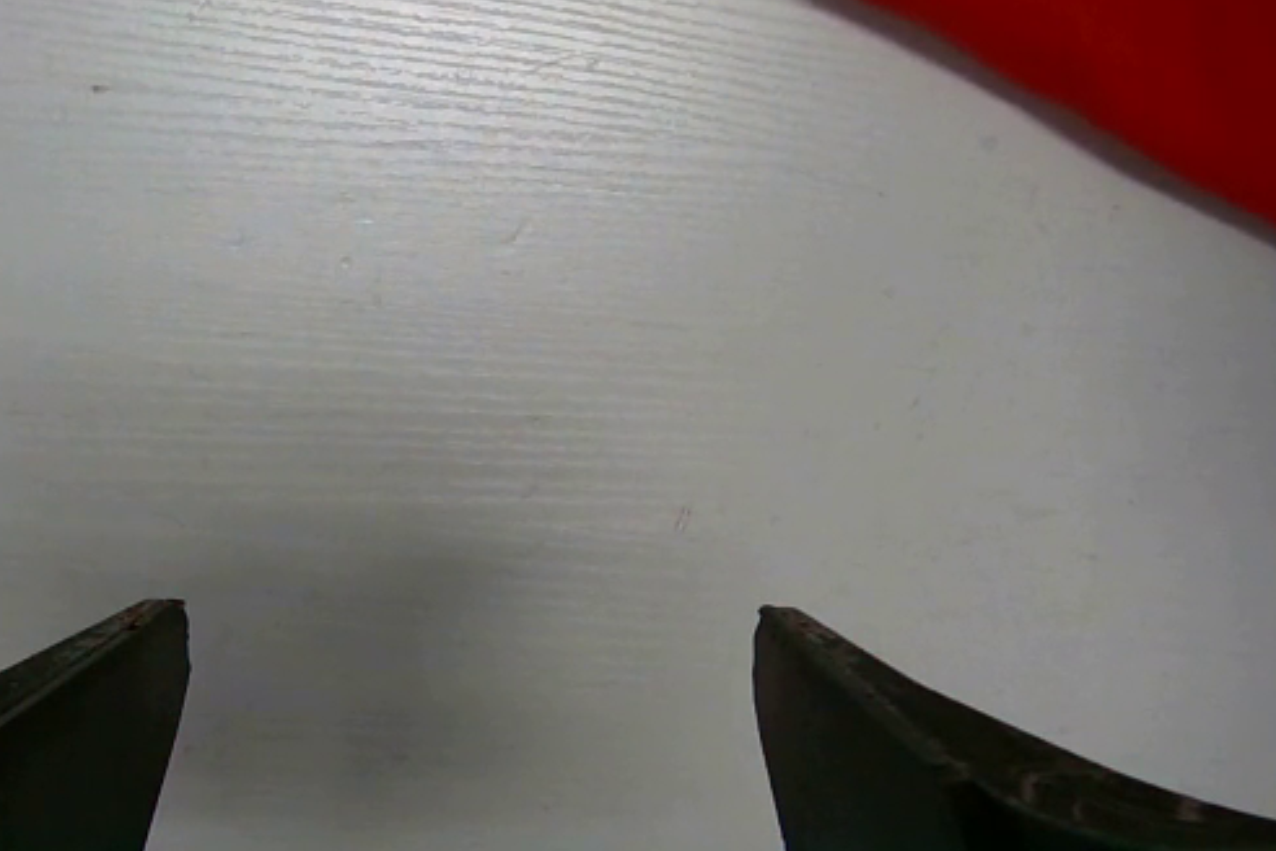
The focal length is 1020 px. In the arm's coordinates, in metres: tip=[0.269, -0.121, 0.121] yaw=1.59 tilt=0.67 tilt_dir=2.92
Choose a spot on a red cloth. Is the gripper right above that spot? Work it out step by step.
Red cloth: at (1170, 9)
Going straight down, the gripper lands at: (402, 477)
Offset right in the picture ~ 0.184 m
Offset up in the picture ~ 0.111 m
Picture right, in the arm's axes = (cos(yaw), sin(yaw)) = (cos(1.59), sin(1.59)) = (-0.019, 1.000)
Picture up, in the arm's axes = (-sin(yaw), cos(yaw)) = (-1.000, -0.019)
Move = offset right * picture right + offset up * picture up = 0.184 * (-0.019, 1.000) + 0.111 * (-1.000, -0.019) = (-0.114, 0.182) m
New position = tip + move = (0.269, -0.121) + (-0.114, 0.182) = (0.155, 0.061) m
Distance to move = sqrt((-0.114)**2 + 0.182**2) = 0.215 m
Lined up (within 0.02 m)? 0.215 >= 0.02, so no
